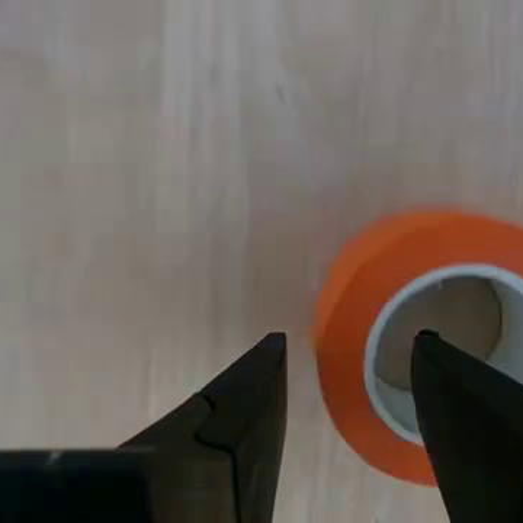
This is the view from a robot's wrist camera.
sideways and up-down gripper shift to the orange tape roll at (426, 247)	0.6 in right; 1.1 in up.
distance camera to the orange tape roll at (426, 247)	3.6 in.
